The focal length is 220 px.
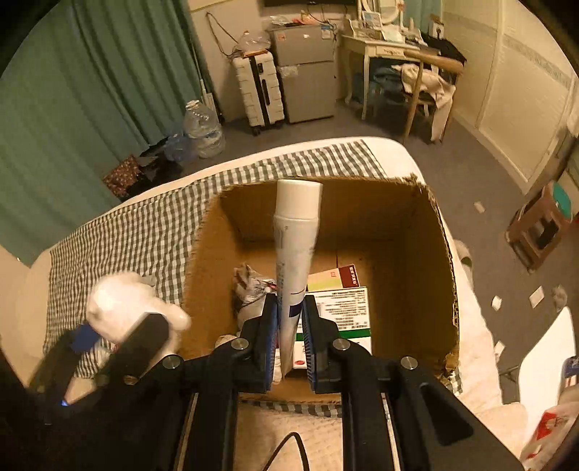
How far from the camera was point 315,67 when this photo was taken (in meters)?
1.175

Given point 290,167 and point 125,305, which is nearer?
point 125,305

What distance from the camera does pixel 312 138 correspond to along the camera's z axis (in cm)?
145.0

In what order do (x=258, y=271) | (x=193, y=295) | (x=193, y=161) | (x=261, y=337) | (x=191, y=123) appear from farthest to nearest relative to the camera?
(x=193, y=161) > (x=191, y=123) > (x=258, y=271) > (x=193, y=295) > (x=261, y=337)

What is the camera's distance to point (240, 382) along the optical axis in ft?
0.214

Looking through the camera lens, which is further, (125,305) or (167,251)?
(167,251)

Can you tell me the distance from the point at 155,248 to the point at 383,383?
46.9 centimetres

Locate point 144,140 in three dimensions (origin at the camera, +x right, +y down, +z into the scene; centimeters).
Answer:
(-139.1, -98.4, 165.4)

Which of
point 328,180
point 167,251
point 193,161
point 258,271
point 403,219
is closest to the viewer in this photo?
point 328,180

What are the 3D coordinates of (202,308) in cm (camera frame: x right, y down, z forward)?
(-9.6, 7.2, 22.7)

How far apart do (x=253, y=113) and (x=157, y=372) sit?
5.489 ft

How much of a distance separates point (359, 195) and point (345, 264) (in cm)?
12.2

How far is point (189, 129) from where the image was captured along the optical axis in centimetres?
127.1

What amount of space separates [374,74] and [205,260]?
1550mm

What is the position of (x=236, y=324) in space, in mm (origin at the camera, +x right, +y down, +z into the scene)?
(-76, 116, 299)

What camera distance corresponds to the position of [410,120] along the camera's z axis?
1.095 m

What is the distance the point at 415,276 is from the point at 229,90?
1922 mm

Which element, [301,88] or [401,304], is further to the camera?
[301,88]

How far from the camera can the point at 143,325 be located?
9.3 centimetres

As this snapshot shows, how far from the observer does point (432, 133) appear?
1204mm

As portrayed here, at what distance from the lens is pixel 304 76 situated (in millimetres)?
1223

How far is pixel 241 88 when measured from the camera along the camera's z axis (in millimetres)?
1211

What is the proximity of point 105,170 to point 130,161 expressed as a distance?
0.793 ft
